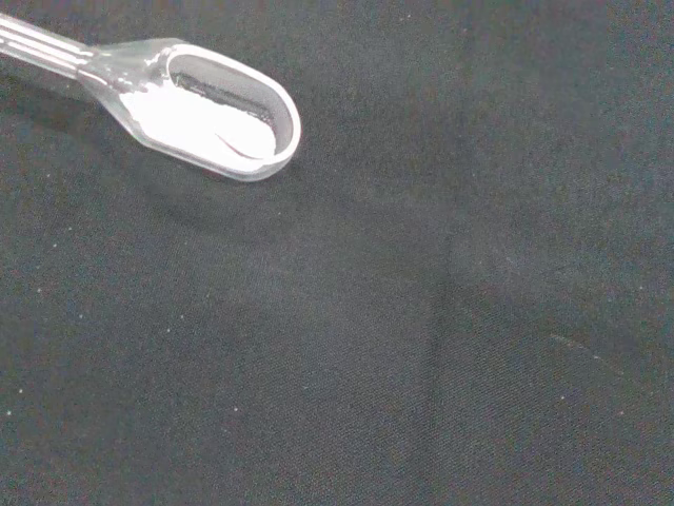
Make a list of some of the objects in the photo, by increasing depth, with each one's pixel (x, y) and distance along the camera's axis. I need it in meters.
- white powder: [182, 119]; 0.207 m
- clear plastic scoop: [212, 111]; 0.212 m

